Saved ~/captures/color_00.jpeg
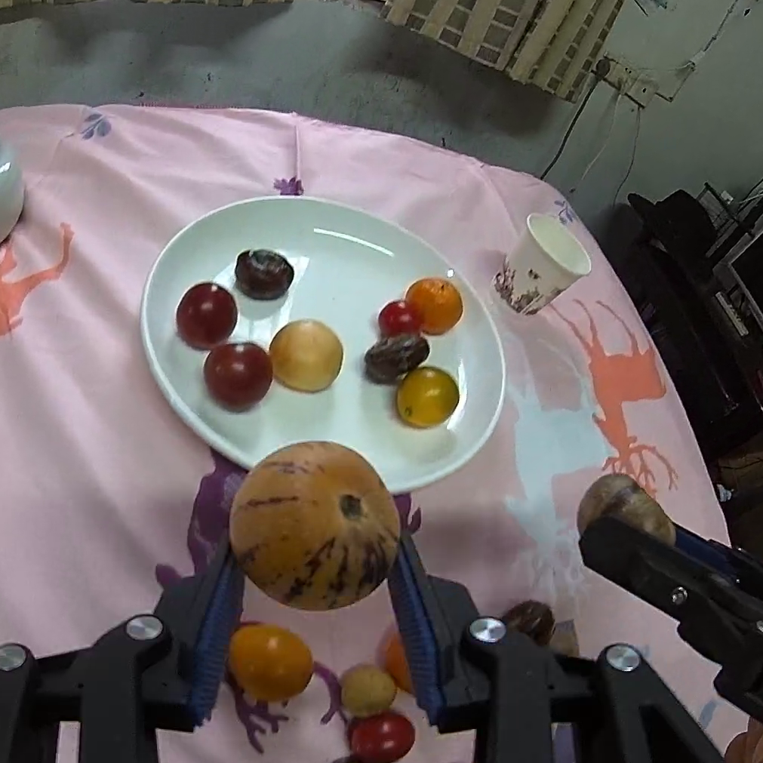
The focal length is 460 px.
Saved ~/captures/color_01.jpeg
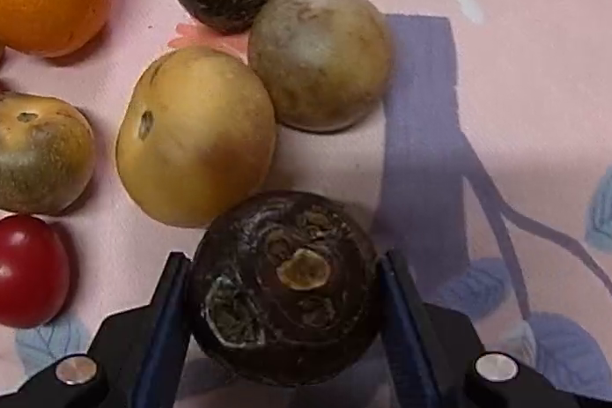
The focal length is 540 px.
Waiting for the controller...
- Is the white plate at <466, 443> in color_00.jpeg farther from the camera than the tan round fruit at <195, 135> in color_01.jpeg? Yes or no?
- yes
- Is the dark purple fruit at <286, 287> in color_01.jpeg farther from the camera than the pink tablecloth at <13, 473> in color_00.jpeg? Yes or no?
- no
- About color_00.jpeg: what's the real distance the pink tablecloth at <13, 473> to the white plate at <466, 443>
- approx. 277 millimetres
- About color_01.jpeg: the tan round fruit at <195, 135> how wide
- approx. 38 millimetres
